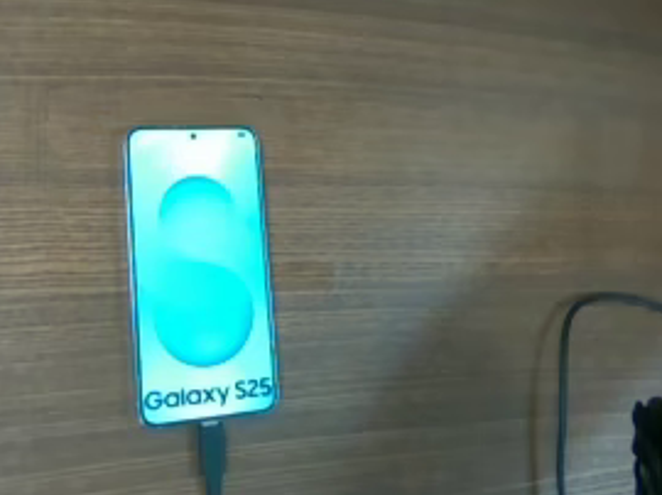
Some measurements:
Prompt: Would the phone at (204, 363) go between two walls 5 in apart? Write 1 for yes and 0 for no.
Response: 1

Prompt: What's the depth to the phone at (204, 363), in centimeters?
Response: ~38.8 cm.

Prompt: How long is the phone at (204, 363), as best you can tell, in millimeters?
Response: ~143 mm.

